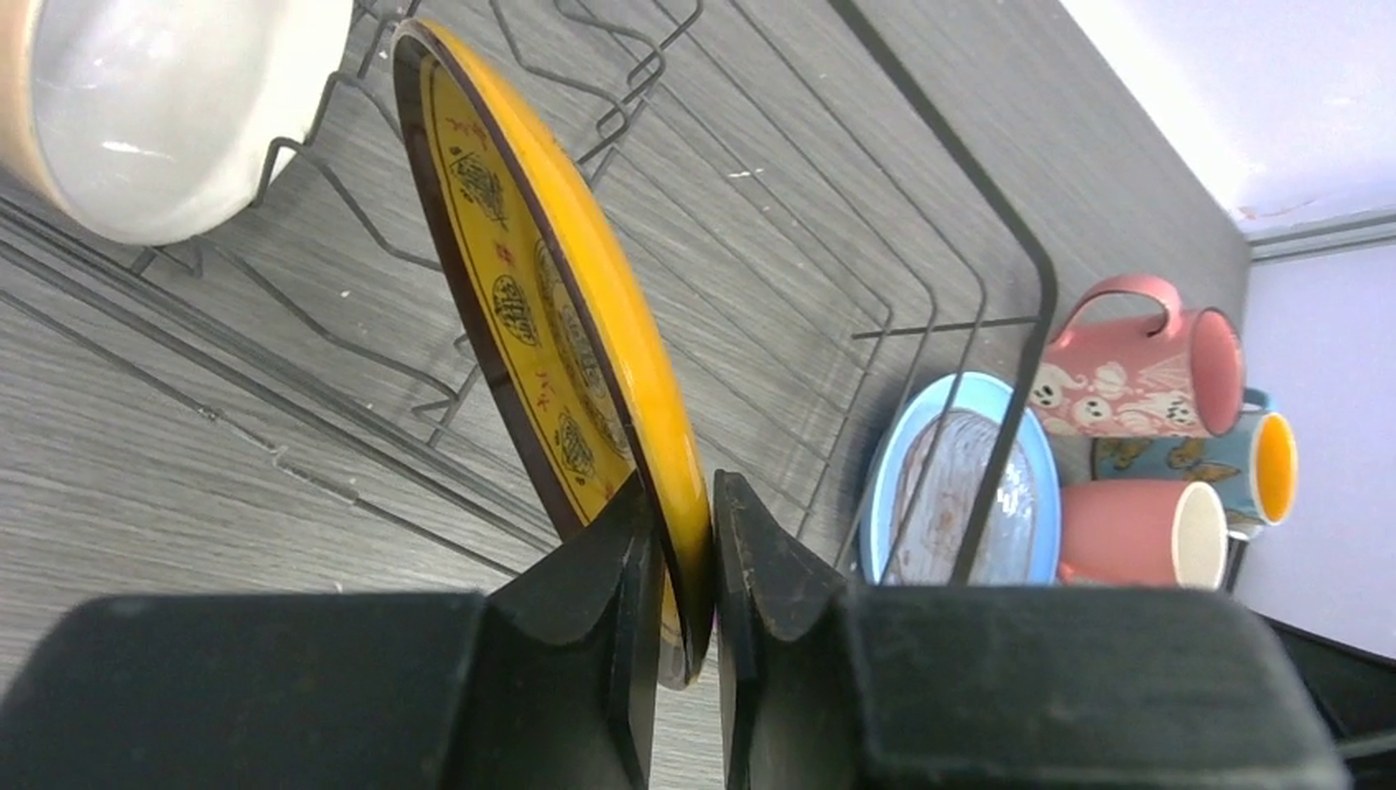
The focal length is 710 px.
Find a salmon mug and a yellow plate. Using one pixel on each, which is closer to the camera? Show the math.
Salmon mug: pixel (1141, 377), depth ≈ 46.3 cm
Yellow plate: pixel (560, 412), depth ≈ 20.0 cm
Compare the depths: 20.0 < 46.3
Closer to the camera: yellow plate
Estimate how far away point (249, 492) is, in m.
0.26
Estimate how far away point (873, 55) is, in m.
0.46
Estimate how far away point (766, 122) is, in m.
0.41
